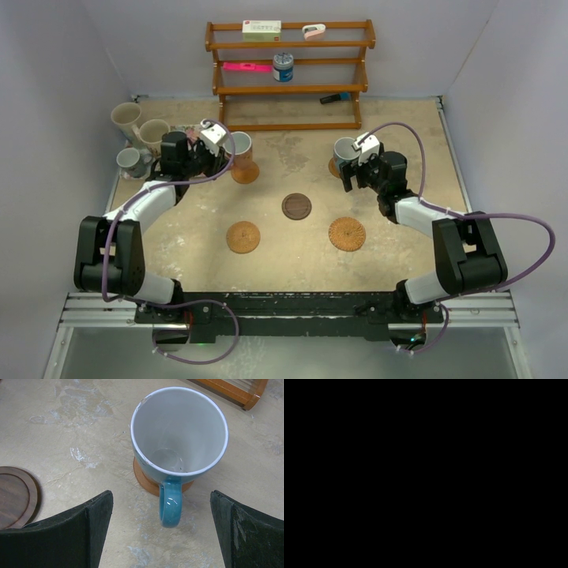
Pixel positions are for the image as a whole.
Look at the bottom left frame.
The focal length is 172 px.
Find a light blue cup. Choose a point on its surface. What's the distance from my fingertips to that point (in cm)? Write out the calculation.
Where the fingertips would meet: pixel (161, 493), depth: about 15.0 cm
Light blue cup: pixel (178, 430), depth: about 19.4 cm
Forward = object depth - fingertip depth = 19.4 - 15.0 = 4.4 cm
Right of the fingertips: about 1.9 cm
Down from the fingertips: about -6.7 cm
Total distance = sqrt(forward^2 + right^2 + down^2) = sqrt(4.4^2 + 1.9^2 + (-6.7)^2) = 8.2 cm
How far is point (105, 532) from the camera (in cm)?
13.2
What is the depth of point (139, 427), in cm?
15.3
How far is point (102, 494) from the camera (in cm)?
13.1
